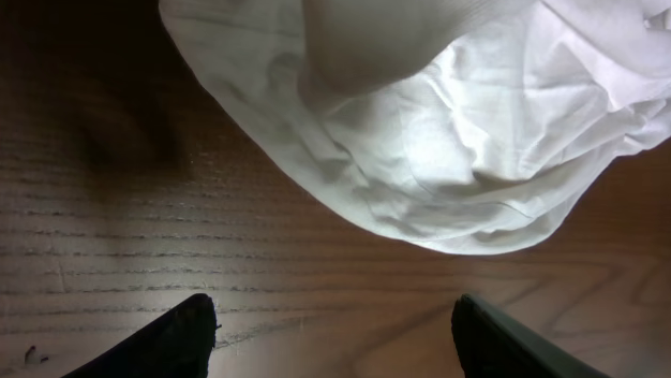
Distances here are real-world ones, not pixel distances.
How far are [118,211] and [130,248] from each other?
15mm

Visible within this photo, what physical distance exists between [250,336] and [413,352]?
0.11 meters

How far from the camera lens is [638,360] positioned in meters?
0.39

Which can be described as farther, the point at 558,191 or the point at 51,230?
the point at 558,191

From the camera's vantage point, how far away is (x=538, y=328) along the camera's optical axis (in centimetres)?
27.4

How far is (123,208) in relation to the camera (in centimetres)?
12.4

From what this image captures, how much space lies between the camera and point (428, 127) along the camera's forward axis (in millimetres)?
168

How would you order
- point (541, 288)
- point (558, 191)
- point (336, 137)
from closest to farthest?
1. point (336, 137)
2. point (558, 191)
3. point (541, 288)

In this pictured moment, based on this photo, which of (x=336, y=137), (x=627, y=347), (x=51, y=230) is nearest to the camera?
(x=51, y=230)

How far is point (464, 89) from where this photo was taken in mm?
173

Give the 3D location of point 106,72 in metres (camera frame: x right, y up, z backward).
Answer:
(-0.075, 0.038, -0.113)

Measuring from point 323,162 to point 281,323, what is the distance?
79 millimetres

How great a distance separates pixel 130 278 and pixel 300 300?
74mm

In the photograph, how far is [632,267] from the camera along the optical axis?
1.080ft

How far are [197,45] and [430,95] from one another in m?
0.10

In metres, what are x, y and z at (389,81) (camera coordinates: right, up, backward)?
(0.024, 0.047, -0.152)

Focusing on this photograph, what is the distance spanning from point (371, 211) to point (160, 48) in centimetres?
10.9

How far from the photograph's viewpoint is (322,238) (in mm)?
165

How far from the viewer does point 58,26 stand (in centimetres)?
10.5

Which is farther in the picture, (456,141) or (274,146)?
(456,141)

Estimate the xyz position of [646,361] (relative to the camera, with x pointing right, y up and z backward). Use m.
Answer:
(0.364, -0.201, -0.403)

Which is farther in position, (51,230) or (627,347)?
(627,347)

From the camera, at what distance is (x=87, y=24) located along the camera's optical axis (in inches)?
4.24
